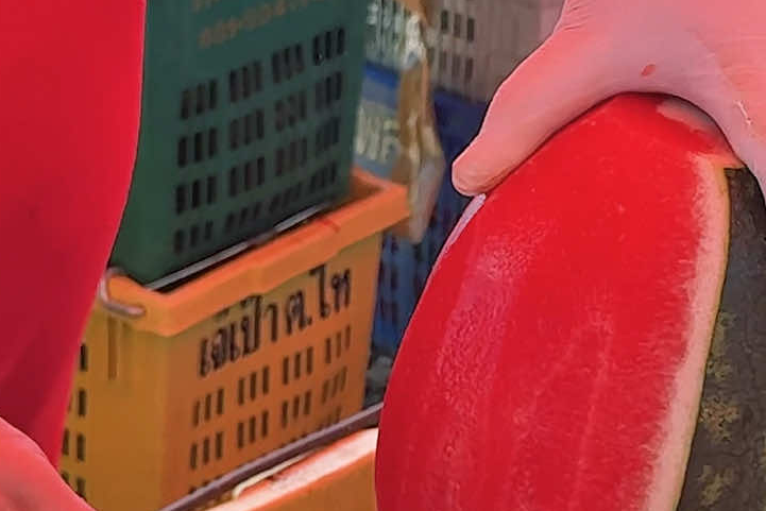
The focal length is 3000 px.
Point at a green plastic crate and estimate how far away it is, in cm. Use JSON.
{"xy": [245, 100], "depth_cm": 201.8}
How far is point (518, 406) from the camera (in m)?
1.021
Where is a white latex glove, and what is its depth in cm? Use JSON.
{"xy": [745, 63], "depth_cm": 108.2}
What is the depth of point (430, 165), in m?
2.346
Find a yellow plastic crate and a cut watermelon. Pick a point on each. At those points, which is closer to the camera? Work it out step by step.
Yellow plastic crate: pixel (225, 360), depth ≈ 204.4 cm
Cut watermelon: pixel (608, 390), depth ≈ 101.3 cm
Depths: 101.3 < 204.4
Answer: cut watermelon
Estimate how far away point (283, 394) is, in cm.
214.2
